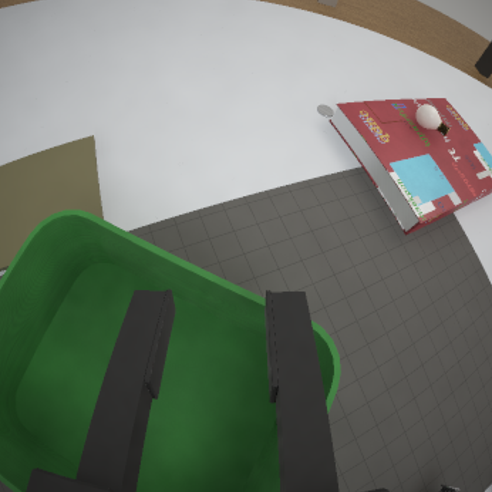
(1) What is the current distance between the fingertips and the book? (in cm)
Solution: 24.4 cm
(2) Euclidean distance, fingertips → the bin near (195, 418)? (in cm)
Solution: 9.4 cm
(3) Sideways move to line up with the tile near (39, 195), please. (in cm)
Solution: left by 15.2 cm
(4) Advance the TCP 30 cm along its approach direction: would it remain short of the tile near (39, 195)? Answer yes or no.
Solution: no
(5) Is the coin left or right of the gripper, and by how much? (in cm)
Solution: right by 9.2 cm
